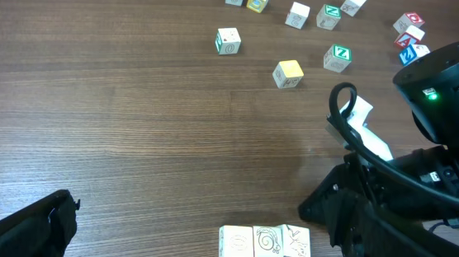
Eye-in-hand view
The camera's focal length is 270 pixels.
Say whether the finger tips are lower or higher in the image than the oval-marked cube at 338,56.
Lower
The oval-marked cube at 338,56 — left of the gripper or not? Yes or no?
No
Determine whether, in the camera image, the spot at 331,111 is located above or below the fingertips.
Above
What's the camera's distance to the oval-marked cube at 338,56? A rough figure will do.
42 centimeters
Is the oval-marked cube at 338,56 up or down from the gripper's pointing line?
Down
